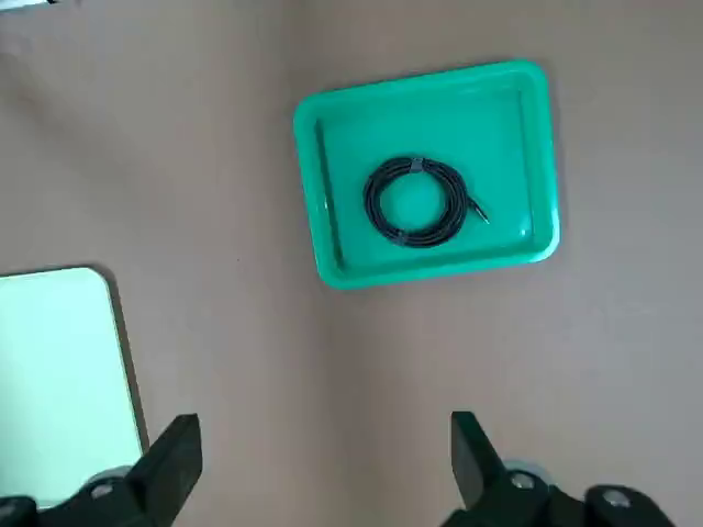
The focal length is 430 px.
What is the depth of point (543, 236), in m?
0.59
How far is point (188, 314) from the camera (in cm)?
63.9
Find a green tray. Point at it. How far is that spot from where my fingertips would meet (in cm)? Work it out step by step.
Where the fingertips would meet: pixel (329, 414), depth: about 15.6 cm
Green tray: pixel (314, 197), depth: about 58.3 cm
Forward = object depth - fingertip depth = 58.3 - 15.6 = 42.7 cm
Right of the fingertips: about -4.4 cm
Down from the fingertips: about -14.8 cm
Straight-line distance = sqrt(forward^2 + right^2 + down^2) = sqrt(42.7^2 + (-4.4)^2 + (-14.8)^2) = 45.4 cm
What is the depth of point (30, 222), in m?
0.63
